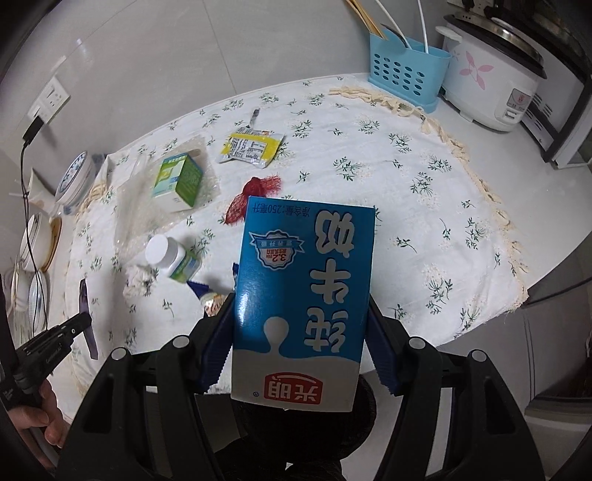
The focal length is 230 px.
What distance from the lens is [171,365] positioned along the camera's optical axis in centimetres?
6.1

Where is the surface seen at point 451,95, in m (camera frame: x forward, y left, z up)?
(0.329, -0.318, 0.308)

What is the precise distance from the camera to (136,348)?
24.4 centimetres

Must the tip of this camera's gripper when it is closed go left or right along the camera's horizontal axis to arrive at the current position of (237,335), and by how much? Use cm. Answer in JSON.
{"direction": "left", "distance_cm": 3.2}

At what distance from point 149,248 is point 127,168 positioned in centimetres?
32.5

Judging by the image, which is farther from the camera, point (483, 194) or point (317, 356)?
point (483, 194)

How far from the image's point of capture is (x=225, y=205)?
12.24 inches

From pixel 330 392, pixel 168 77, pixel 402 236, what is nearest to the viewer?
pixel 330 392

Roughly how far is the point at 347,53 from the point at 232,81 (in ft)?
0.85

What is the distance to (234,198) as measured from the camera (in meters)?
0.31

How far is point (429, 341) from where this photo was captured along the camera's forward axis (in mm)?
218

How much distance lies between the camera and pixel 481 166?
295 mm

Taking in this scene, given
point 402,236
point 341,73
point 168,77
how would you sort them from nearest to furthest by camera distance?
1. point 402,236
2. point 168,77
3. point 341,73

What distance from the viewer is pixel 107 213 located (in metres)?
0.35

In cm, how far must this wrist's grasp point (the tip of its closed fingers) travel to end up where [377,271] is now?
15.4

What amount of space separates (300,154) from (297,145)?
2.0cm

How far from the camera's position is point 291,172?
1.050 ft

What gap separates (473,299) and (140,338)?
459 millimetres

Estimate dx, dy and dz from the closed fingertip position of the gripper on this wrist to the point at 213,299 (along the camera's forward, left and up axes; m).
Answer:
(0.095, 0.095, -0.026)

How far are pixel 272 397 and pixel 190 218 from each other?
287mm

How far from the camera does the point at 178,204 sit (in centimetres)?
28.7

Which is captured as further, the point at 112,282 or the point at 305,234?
the point at 112,282

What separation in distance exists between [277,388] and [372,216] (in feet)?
0.32

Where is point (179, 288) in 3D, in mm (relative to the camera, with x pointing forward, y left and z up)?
(273, 165, -64)

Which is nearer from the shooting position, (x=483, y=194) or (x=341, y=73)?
(x=483, y=194)

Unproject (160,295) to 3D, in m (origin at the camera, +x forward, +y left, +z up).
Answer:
(0.272, 0.199, -0.077)

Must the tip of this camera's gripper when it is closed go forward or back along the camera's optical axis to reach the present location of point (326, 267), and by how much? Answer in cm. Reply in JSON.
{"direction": "back", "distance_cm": 2.6}
